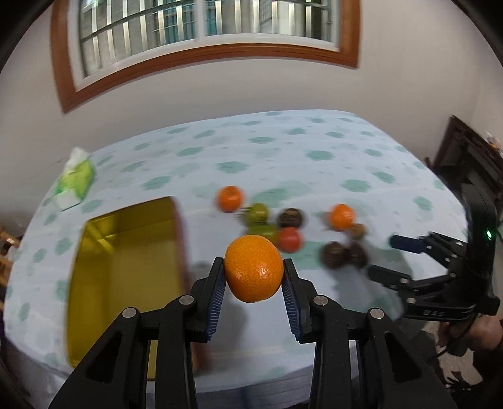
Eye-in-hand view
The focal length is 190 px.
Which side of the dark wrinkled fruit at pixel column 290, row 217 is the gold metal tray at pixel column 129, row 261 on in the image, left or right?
Left.
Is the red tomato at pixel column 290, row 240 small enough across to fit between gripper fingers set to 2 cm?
No.
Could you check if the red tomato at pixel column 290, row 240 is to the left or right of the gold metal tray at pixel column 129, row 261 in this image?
Right.
